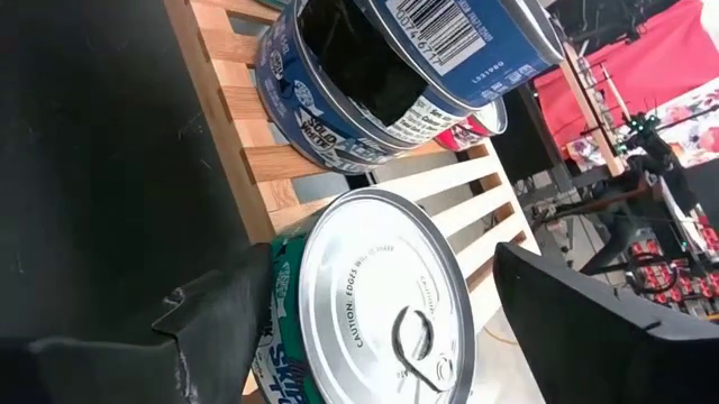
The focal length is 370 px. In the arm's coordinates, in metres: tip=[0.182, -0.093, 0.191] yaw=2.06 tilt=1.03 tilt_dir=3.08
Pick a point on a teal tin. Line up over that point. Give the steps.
Teal tin: at (371, 303)
Spot straight below the gripper: (354, 271)
Error right in the picture ≈ 0.007 m
Error up in the picture ≈ -0.010 m
Picture right, in the arm's axes = (cos(yaw), sin(yaw)) = (cos(2.06), sin(2.06)) = (-0.470, 0.883)
Picture up, in the arm's axes = (-sin(yaw), cos(yaw)) = (-0.883, -0.470)
Move = error right × picture right + error up × picture up = 0.007 × (-0.470, 0.883) + (-0.010) × (-0.883, -0.470) = (0.006, 0.011) m
New position = tip + move = (0.182, -0.093) + (0.006, 0.011) = (0.188, -0.082) m
Distance to move = √(0.006² + 0.011²) = 0.013 m
Lined up already (within 0.02 m)? 0.013 < 0.02, so yes
